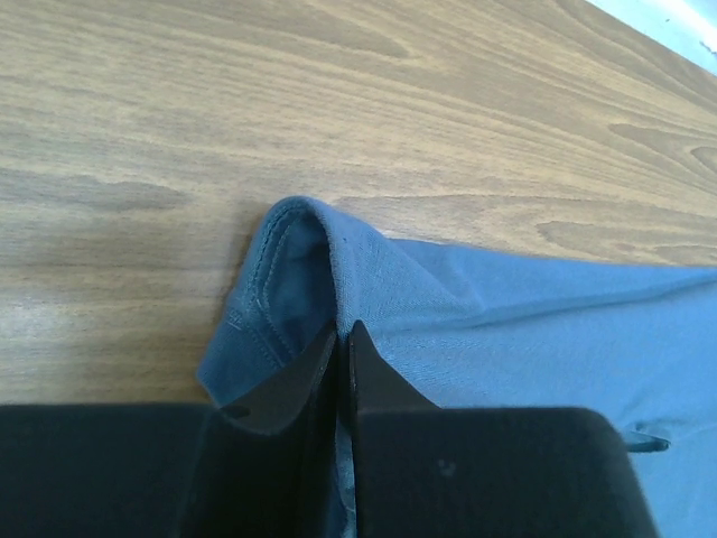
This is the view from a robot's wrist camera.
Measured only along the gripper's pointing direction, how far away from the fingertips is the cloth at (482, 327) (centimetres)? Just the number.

3.0

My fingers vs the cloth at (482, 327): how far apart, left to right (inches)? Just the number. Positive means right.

2.5

